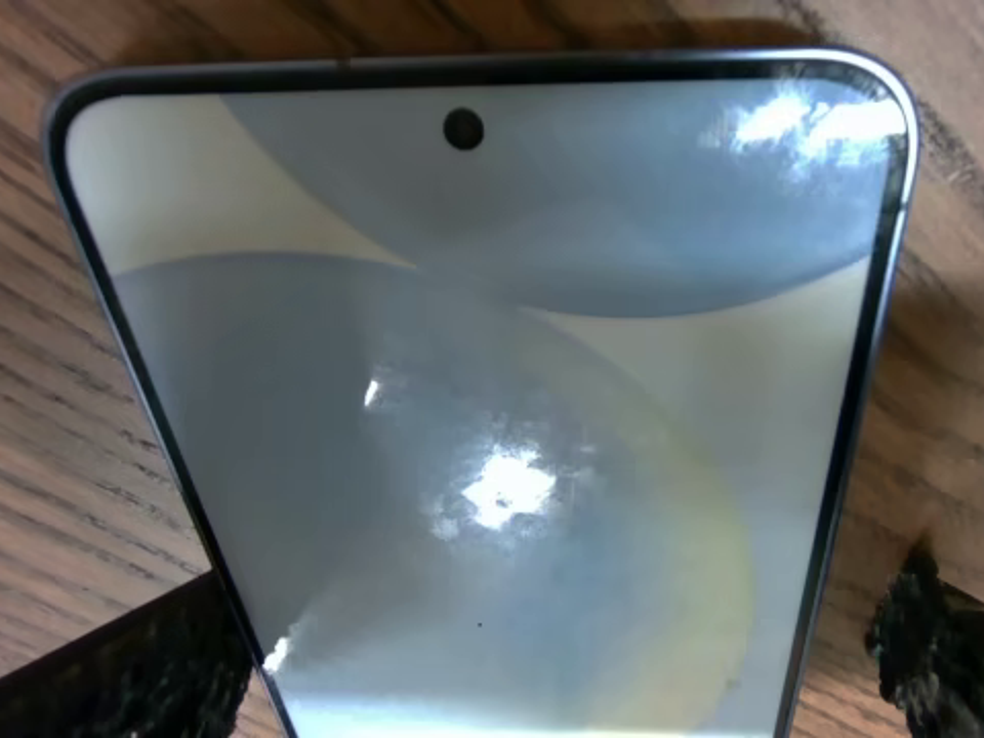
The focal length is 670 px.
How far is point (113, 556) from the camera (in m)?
0.092
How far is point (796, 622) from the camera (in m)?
0.090
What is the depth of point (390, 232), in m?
0.064
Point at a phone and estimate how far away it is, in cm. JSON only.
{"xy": [490, 279], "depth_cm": 6.6}
